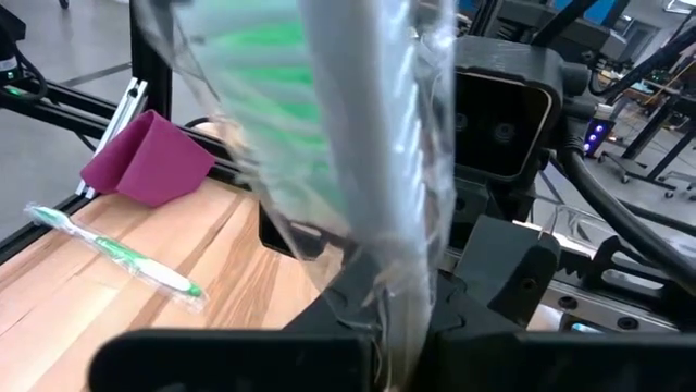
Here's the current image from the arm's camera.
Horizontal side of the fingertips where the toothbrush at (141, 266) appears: left
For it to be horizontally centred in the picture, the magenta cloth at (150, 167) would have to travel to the right.
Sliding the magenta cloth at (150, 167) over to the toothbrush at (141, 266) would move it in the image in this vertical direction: down.
